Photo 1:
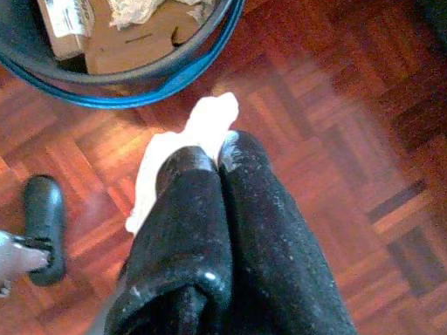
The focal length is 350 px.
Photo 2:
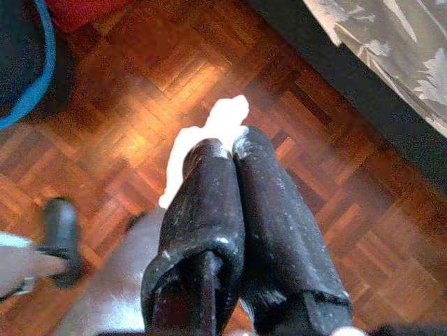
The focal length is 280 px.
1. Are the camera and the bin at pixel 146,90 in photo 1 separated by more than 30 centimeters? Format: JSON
{"estimate": true}
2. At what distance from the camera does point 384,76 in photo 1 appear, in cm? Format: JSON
{"estimate_cm": 67.0}
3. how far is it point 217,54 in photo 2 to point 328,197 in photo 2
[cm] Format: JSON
{"estimate_cm": 43.3}
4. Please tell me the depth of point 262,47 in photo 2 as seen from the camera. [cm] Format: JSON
{"estimate_cm": 63.5}
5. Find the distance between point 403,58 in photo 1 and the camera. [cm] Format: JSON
{"estimate_cm": 67.2}
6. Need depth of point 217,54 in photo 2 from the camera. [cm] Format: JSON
{"estimate_cm": 63.2}
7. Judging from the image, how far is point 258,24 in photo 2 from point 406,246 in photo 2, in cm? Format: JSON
{"estimate_cm": 66.6}
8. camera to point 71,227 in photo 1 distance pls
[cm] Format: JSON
{"estimate_cm": 63.1}
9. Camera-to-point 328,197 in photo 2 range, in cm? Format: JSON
{"estimate_cm": 68.9}
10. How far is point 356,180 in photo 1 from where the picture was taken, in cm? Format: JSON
{"estimate_cm": 67.7}
